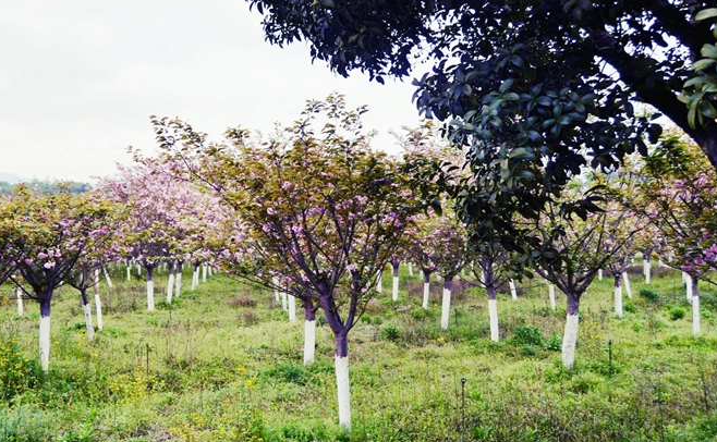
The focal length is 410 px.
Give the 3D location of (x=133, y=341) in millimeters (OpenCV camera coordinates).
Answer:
(-7652, 4096, 13880)

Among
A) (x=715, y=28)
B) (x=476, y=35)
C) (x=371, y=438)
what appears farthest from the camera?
(x=371, y=438)

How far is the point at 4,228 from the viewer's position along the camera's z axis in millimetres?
9121

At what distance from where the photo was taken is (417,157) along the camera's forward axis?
21.4ft

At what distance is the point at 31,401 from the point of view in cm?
883

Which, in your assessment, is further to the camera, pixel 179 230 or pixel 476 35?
pixel 179 230

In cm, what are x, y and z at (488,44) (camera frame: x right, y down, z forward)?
(162, -220, 504)

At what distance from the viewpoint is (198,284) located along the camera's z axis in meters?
29.3

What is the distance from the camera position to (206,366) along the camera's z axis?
37.5 feet

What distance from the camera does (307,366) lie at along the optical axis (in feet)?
38.6

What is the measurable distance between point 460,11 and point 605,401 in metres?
8.11

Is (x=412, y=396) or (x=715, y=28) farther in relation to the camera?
(x=412, y=396)

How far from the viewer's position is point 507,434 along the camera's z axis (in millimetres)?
6851

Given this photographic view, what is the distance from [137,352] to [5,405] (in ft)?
12.4

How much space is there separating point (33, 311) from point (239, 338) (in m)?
12.5

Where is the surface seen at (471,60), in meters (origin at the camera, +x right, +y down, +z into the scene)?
(1.31, -1.87, 4.73)

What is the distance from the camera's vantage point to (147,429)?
7.70m

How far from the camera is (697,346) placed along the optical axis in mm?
12852

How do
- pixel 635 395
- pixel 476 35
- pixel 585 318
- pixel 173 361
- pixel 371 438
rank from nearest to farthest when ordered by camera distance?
pixel 476 35 → pixel 371 438 → pixel 635 395 → pixel 173 361 → pixel 585 318

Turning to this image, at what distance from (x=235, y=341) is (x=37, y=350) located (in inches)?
221

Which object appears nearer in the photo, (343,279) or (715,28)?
(715,28)

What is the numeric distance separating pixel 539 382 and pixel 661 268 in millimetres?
33162

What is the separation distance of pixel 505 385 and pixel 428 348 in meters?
3.82
